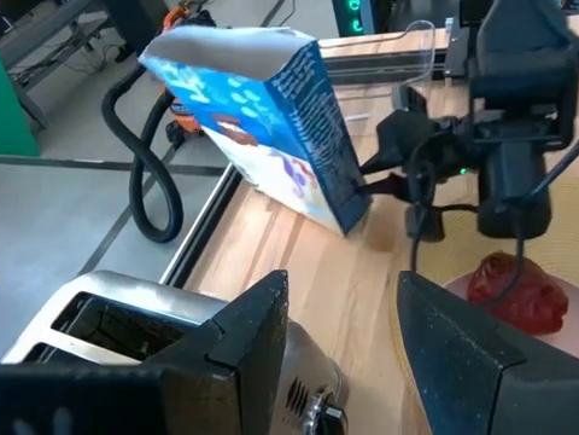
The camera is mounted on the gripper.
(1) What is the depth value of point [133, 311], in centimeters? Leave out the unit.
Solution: 32.6
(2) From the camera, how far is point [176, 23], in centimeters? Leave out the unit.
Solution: 211.7
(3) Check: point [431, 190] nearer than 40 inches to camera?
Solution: Yes.
